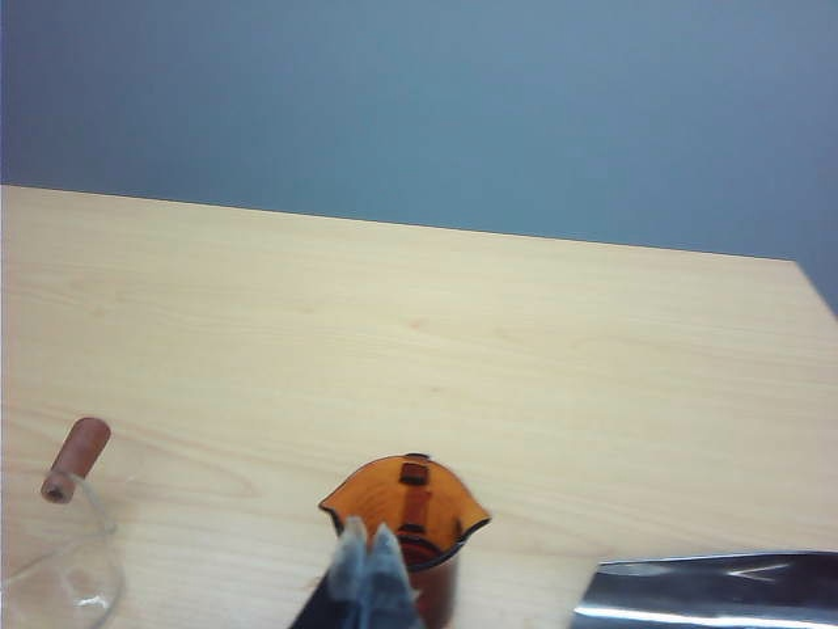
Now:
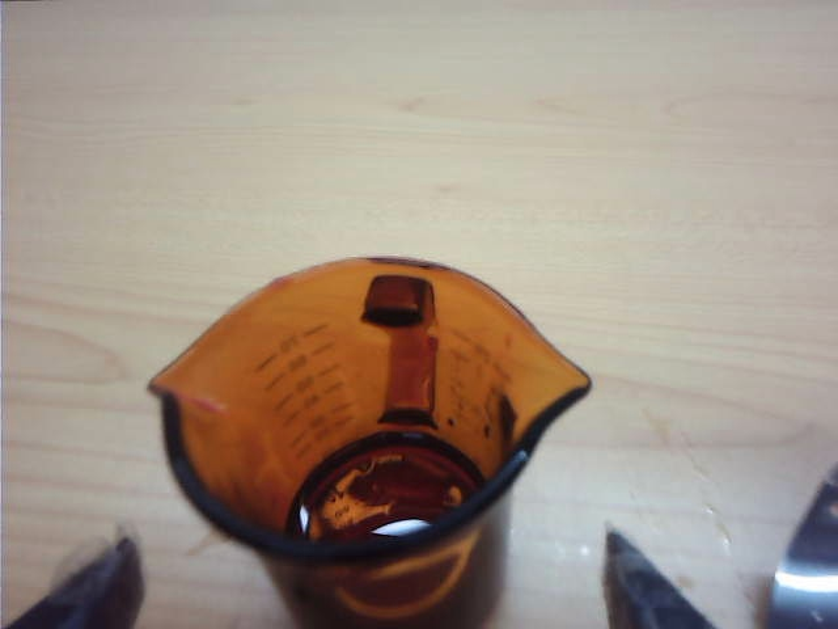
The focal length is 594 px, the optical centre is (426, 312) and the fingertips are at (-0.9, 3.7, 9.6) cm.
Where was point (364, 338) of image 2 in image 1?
[397, 489]
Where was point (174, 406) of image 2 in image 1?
[335, 514]
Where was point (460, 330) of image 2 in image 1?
[440, 489]
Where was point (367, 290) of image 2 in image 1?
[401, 468]
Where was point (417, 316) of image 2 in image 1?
[421, 481]
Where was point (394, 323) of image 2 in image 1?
[410, 483]
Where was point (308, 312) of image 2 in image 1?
[377, 476]
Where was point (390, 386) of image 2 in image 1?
[405, 513]
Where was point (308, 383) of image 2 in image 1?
[372, 508]
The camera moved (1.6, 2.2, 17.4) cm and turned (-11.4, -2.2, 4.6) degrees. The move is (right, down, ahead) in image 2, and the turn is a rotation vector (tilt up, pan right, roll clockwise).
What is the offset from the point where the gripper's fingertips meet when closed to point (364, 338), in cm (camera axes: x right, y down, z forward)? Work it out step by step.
Same point in image 1: (397, 489)
Lens distortion: small
Corrected for the turn = (397, 489) rotated by (11.4, 2.2, -4.6) degrees = (430, 367)
Shift in x = 430 − 364 = 66 px
Pixels from centre = 430 − 426 = 4 px
Depth = (focal length × move right − pixels from centre × move ahead) ÷ shift = (594 × 1.6 − 4 × 17.4) ÷ 66 = (950.4 − 69.6) ÷ 66 = 880.8 ÷ 66 = 13.3 cm
Right of the camera = (x − centre x) × depth ÷ focal length = (364 − 426) × 13.3 ÷ 594 = -1.4 cm
Down from the camera = (y − centre y) × depth ÷ focal length = (338 − 312) × 13.3 ÷ 594 = 0.6 cm
Offset = (right, down, depth) − fingertips = (-1.4, 0.6, 13.3) − (-0.9, 3.7, 9.6) = (-0.5, -3.1, 3.7) cm
Between the fingers? no
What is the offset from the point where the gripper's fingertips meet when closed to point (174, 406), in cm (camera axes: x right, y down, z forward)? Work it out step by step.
Same point in image 1: (335, 514)
Lens distortion: small
Corrected for the turn = (335, 514) rotated by (11.4, 2.2, -4.6) degrees = (373, 394)
Shift in x = 373 − 174 = 199 px
Pixels from centre = 373 − 426 = -53 px
Depth = (focal length × move right − pixels from centre × move ahead) ÷ shift = (594 × 1.6 − (-53) × 17.4) ÷ 199 = (950.4 − (-922.2)) ÷ 199 = 1872.6 ÷ 199 = 9.4 cm
Right of the camera = (x − centre x) × depth ÷ focal length = (174 − 426) × 9.4 ÷ 594 = -4.0 cm
Down from the camera = (y − centre y) × depth ÷ focal length = (406 − 312) × 9.4 ÷ 594 = 1.5 cm
Offset = (right, down, depth) − fingertips = (-4.0, 1.5, 9.4) − (-0.9, 3.7, 9.6) = (-3.1, -2.2, -0.2) cm
Between the fingers? no
